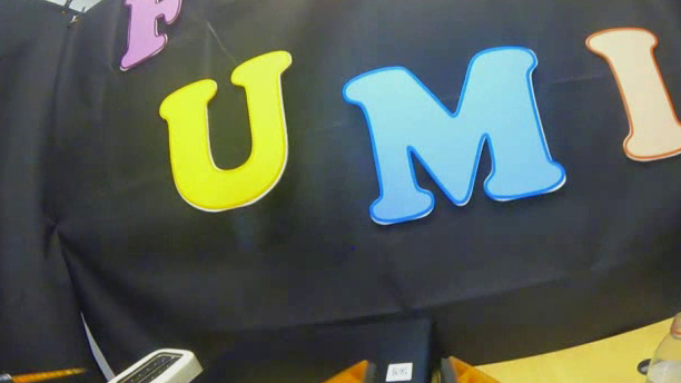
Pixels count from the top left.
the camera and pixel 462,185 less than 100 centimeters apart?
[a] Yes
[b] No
[a]

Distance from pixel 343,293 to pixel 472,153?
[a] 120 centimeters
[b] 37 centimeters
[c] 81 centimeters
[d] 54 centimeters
[b]

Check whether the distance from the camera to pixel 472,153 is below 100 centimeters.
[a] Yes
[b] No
[a]

